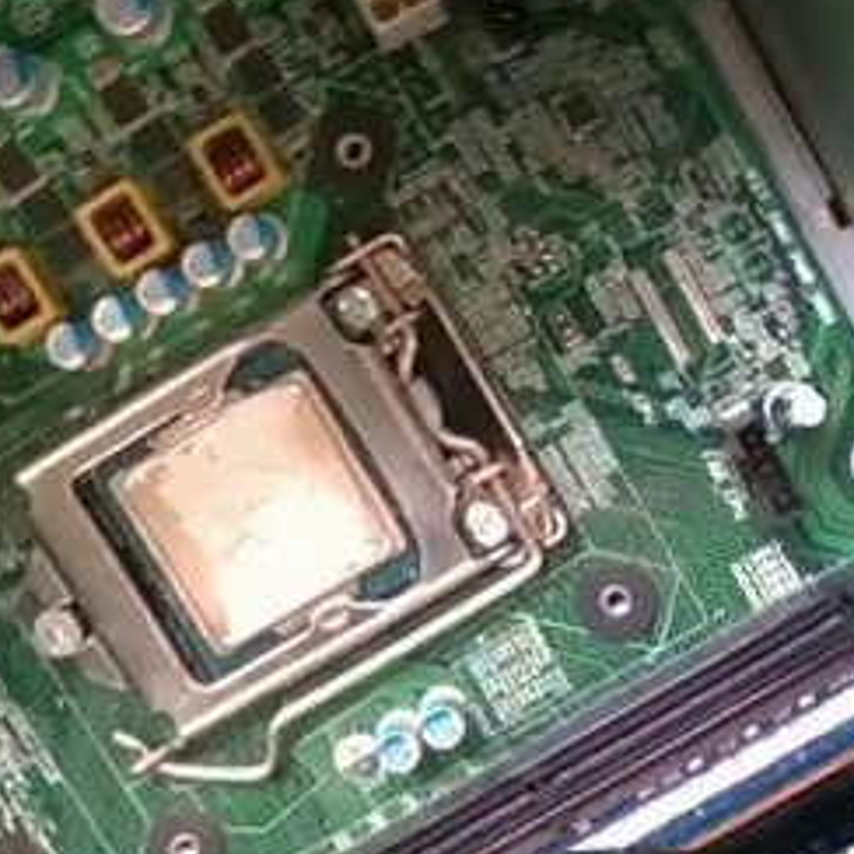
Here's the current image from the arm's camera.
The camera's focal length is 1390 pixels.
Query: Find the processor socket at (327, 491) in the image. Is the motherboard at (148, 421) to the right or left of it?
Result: Left.
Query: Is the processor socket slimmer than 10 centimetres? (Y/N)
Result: Y.
